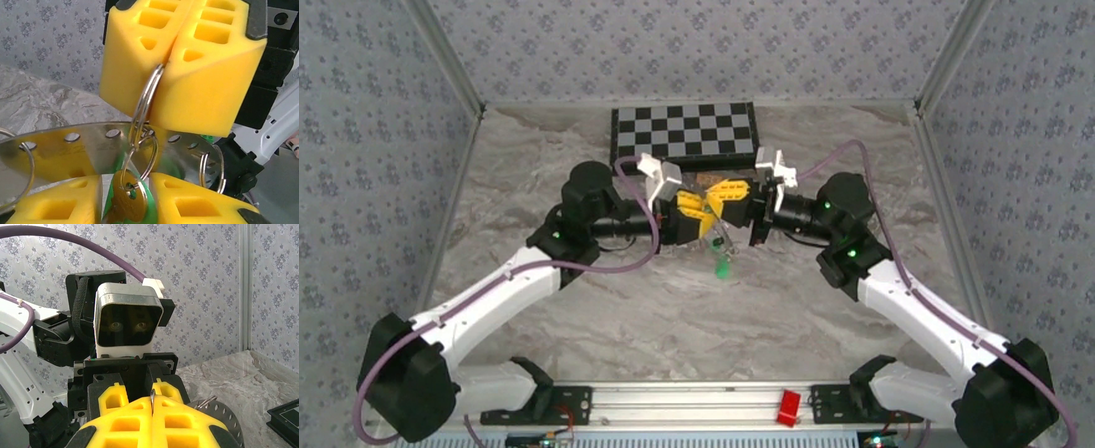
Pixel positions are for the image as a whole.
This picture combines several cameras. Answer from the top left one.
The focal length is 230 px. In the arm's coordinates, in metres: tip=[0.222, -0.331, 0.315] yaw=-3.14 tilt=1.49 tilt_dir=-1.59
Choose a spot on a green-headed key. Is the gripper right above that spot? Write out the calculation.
Green-headed key: at (125, 199)
Where the gripper would land: (125, 186)
Gap right in the picture ≈ -0.002 m
Gap up in the picture ≈ -0.011 m
Picture right, in the arm's axes = (cos(yaw), sin(yaw)) = (cos(-3.14), sin(-3.14)) = (-1.000, -0.002)
Picture up, in the arm's axes = (-sin(yaw), cos(yaw)) = (0.002, -1.000)
Move = gap right × picture right + gap up × picture up = -0.002 × (-1.000, -0.002) + (-0.011) × (0.002, -1.000) = (0.002, 0.011) m
Target = tip + move = (0.222, -0.331) + (0.002, 0.011) = (0.224, -0.320) m
Distance to move = √(0.002² + 0.011²) = 0.011 m
Lined up (within 0.02 m)? 0.011 < 0.02, so yes
